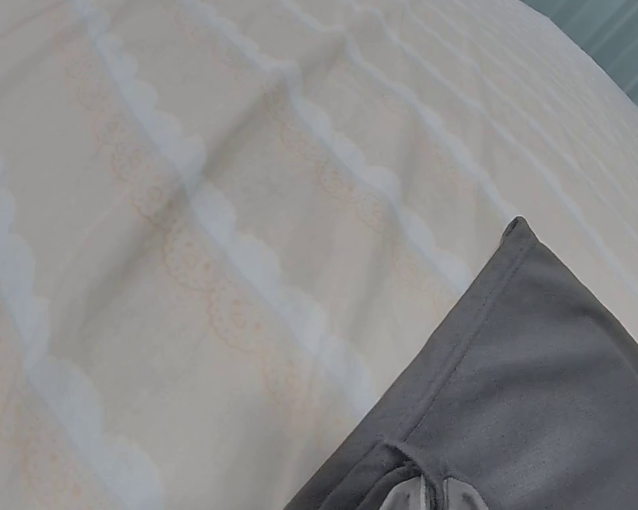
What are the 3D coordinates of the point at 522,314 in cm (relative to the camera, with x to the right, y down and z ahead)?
(9.9, 2.8, 14.7)

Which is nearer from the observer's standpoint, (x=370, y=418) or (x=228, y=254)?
(x=370, y=418)

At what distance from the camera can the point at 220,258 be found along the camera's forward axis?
0.134m

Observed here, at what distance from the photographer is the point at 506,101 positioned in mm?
294

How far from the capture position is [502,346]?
13.5cm

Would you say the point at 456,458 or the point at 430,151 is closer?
the point at 456,458

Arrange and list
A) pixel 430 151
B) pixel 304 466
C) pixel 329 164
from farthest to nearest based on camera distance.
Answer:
pixel 430 151 → pixel 329 164 → pixel 304 466

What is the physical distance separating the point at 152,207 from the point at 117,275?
30 mm

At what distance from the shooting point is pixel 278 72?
7.96 inches

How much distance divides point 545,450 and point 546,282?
0.304 ft

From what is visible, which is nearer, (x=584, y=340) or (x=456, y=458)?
(x=456, y=458)

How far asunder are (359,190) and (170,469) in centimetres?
13.8

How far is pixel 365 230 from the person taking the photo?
0.516 ft

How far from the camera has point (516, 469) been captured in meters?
0.104

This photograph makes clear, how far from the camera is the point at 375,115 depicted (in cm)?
20.8

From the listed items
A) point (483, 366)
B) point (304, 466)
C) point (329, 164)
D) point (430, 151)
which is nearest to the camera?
point (304, 466)

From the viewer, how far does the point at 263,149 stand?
0.167m

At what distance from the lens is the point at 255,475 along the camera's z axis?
0.096 m

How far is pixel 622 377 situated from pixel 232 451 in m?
0.208

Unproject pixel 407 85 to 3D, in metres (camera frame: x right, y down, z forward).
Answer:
(0.058, -0.127, 0.242)

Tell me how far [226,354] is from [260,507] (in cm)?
5.0

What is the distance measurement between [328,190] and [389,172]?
0.129 feet

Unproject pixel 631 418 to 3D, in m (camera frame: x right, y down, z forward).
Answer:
(0.170, 0.089, 0.124)
